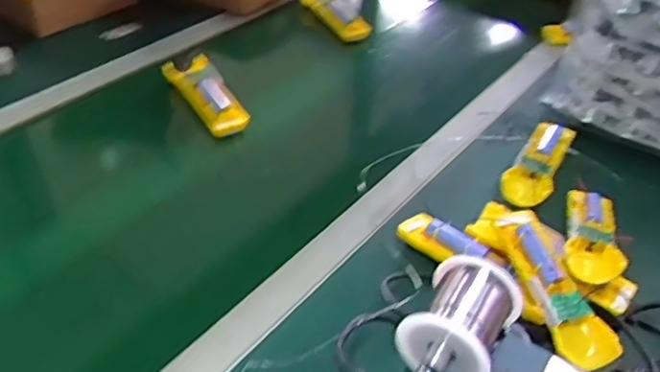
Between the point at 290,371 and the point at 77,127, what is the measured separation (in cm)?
79.4

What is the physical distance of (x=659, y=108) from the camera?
68.8cm

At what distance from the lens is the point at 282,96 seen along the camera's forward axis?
1613mm

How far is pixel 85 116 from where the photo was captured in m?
1.121

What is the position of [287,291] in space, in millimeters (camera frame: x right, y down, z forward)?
(-43, 106, 623)

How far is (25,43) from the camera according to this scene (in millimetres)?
939

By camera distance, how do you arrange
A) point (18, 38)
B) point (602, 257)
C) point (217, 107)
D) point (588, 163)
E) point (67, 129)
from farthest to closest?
1. point (67, 129)
2. point (18, 38)
3. point (217, 107)
4. point (588, 163)
5. point (602, 257)

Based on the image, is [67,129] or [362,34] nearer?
[362,34]

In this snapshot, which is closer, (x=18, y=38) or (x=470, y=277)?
(x=470, y=277)

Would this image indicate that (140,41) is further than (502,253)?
Yes

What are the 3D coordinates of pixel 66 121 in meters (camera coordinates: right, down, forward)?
(-0.476, -0.117, 1.120)

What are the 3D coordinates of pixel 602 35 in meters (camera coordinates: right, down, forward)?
(0.305, -0.168, 0.692)

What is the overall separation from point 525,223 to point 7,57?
68.5 cm

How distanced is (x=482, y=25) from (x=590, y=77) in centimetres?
44.3

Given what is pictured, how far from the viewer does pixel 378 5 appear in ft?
4.736

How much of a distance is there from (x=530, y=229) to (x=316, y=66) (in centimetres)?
97.7

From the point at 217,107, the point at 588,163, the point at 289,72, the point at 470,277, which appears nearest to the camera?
the point at 470,277

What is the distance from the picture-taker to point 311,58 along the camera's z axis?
1.436 meters

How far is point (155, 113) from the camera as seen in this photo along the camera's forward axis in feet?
3.682

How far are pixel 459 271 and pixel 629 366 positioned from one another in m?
0.210

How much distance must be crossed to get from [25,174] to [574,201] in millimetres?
857

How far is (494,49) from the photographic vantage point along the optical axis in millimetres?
1239

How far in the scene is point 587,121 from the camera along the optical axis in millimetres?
752
